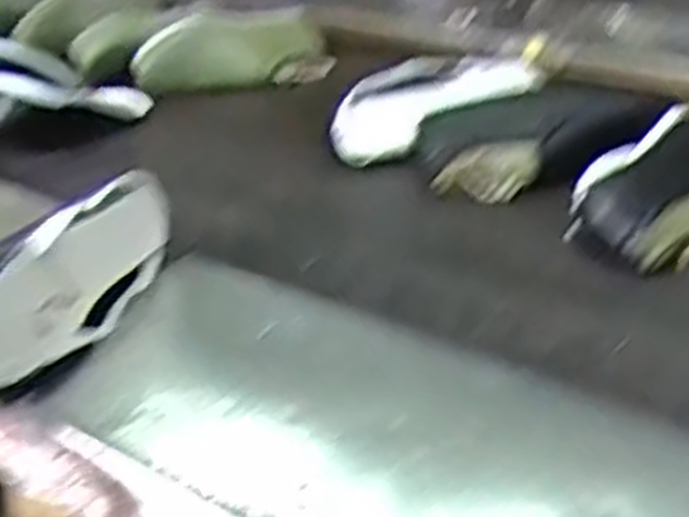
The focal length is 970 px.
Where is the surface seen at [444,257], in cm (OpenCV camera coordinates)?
(9.5, -0.1, 92.0)

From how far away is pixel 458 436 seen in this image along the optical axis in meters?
0.628

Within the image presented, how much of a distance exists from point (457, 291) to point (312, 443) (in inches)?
10.60

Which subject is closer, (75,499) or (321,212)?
(75,499)

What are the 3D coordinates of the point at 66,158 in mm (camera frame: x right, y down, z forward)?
(-351, -126, 1235)

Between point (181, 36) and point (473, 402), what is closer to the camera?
point (473, 402)

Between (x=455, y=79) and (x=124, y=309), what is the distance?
49.6 cm

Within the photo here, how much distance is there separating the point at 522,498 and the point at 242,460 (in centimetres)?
18.3

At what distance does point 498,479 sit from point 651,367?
209 millimetres

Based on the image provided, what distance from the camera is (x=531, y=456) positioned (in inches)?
23.66

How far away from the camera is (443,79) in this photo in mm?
1115

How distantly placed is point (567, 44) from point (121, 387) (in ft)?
2.855

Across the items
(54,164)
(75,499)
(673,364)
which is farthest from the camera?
(54,164)

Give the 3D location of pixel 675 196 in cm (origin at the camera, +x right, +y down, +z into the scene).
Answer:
(29.7, -5.5, 87.0)

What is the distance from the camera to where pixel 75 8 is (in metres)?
1.377

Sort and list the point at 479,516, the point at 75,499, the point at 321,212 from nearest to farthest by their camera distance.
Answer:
1. the point at 479,516
2. the point at 75,499
3. the point at 321,212

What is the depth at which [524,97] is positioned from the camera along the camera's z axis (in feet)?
3.576

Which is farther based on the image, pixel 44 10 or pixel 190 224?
pixel 44 10

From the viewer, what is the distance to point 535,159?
40.19 inches

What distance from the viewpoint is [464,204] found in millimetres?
1013

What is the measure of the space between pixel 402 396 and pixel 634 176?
1.176ft

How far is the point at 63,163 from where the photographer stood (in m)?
1.239

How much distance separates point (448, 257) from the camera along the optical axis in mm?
917
